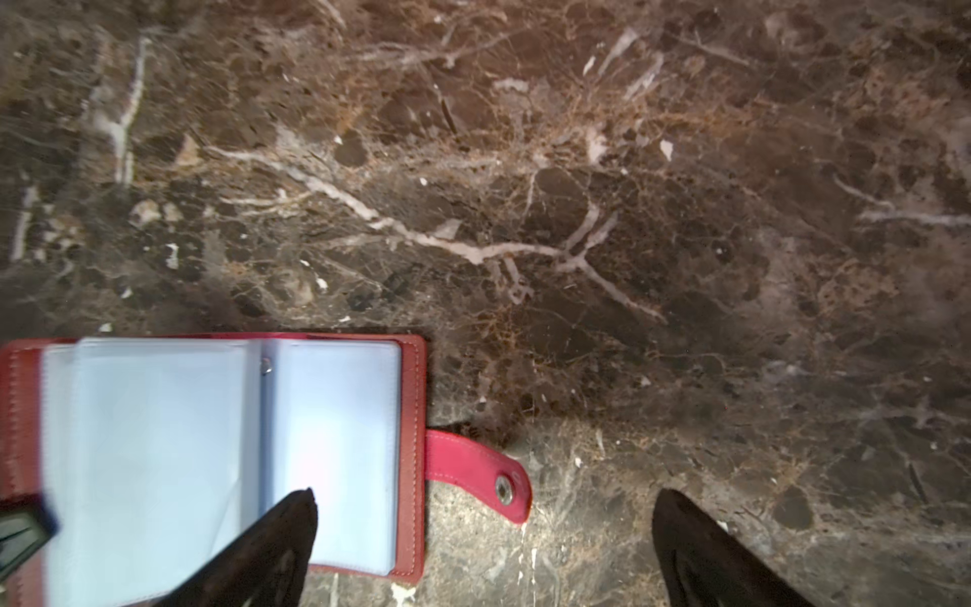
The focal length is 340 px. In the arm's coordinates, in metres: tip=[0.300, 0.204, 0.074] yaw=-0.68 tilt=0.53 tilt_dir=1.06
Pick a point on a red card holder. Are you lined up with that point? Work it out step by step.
Red card holder: at (440, 456)
Going straight down, the gripper lands at: (492, 456)
Gap right in the picture ≈ -0.024 m
Gap up in the picture ≈ -0.007 m
Picture right, in the arm's axes = (cos(yaw), sin(yaw)) = (cos(-0.68), sin(-0.68)) = (0.778, -0.629)
Picture up, in the arm's axes = (-sin(yaw), cos(yaw)) = (0.629, 0.778)
Move = gap right × picture right + gap up × picture up = -0.024 × (0.778, -0.629) + (-0.007) × (0.629, 0.778) = (-0.023, 0.010) m
Target = tip + move = (0.300, 0.204) + (-0.023, 0.010) = (0.277, 0.214) m
Length of the move = √((-0.023)² + 0.010²) = 0.025 m
Lined up (within 0.02 m)? 0.025 ≥ 0.02, so no
